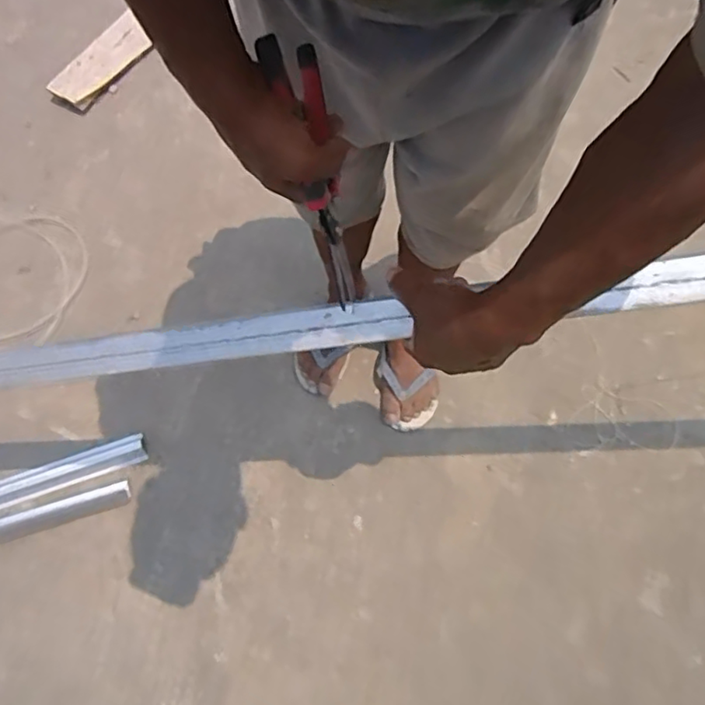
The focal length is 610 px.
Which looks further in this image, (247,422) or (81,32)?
(81,32)

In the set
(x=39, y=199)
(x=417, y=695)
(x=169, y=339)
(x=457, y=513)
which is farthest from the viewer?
(x=39, y=199)

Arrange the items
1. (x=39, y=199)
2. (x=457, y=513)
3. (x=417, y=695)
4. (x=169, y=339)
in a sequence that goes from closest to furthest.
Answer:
(x=169, y=339), (x=417, y=695), (x=457, y=513), (x=39, y=199)

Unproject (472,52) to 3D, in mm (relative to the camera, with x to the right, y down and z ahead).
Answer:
(100, -252, 495)

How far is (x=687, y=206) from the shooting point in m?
0.323

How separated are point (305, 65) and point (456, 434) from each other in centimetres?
74.4

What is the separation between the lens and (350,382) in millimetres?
1111

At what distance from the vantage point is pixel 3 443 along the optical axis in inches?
42.37

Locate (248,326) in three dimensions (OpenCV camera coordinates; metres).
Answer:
(-0.096, -0.025, 0.552)

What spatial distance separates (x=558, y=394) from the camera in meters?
1.123

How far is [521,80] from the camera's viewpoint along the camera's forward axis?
50.7cm

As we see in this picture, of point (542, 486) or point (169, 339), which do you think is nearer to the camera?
point (169, 339)

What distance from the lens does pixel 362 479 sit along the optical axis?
1044mm

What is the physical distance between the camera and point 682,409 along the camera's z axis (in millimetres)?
1092

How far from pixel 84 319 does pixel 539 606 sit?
37.04 inches

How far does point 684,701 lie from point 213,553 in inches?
29.52

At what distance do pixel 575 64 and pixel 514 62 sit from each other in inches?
2.89

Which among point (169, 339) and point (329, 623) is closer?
point (169, 339)

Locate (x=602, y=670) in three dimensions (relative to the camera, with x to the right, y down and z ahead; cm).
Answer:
(37.0, 46.9, 94.4)

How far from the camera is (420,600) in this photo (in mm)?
971

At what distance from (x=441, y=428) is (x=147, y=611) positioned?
566mm

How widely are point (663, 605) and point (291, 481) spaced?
0.623 meters

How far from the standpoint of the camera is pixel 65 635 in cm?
97.1
